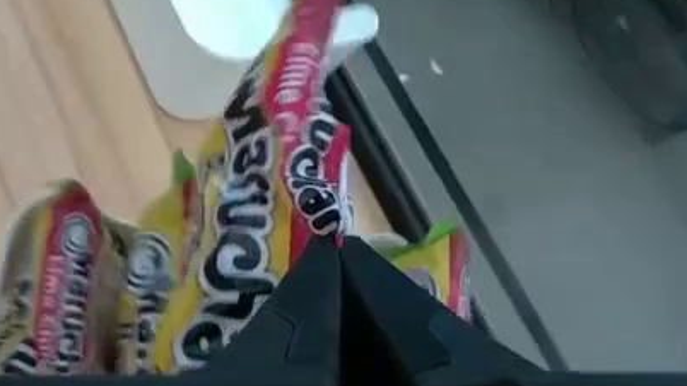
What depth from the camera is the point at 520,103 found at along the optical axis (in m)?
2.024

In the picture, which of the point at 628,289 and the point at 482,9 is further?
the point at 482,9

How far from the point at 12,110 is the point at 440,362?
12.10 inches

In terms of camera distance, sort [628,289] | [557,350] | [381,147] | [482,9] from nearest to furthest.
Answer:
[381,147] → [557,350] → [628,289] → [482,9]

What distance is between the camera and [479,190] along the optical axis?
1718mm

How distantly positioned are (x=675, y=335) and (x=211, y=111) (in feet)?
6.450

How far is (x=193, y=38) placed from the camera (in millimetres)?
280

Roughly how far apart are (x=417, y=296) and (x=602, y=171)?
2206mm

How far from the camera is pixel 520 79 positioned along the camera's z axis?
2.091 m

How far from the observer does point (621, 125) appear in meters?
2.303

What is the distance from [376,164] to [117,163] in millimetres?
179

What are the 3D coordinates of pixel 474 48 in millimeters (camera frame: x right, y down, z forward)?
(467, -523, 2031)

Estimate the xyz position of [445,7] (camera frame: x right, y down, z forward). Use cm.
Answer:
(37.1, -68.4, 205.3)

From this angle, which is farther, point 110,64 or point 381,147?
point 381,147

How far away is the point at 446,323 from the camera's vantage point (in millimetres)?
72

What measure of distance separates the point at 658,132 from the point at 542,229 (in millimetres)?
1007

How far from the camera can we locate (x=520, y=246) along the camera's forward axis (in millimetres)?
1699

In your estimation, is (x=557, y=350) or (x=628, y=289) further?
(x=628, y=289)

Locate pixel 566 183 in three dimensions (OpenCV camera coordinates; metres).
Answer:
(0.744, -0.035, 1.944)

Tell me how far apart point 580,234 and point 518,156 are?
0.312m

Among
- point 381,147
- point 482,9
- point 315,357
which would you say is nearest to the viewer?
point 315,357

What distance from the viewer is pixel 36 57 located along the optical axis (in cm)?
31.2

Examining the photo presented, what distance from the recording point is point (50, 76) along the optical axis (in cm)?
31.2
